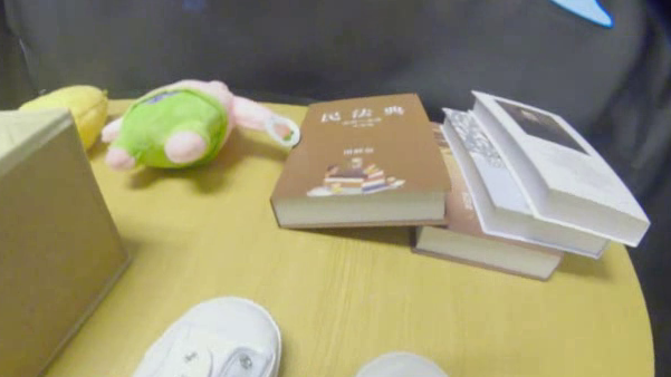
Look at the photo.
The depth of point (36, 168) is 181 millimeters.
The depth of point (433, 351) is 263 millimeters.
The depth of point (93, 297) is 253 millimeters.
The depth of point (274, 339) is 215 millimeters.
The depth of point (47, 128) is 188 millimeters.
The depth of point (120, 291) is 274 millimeters.
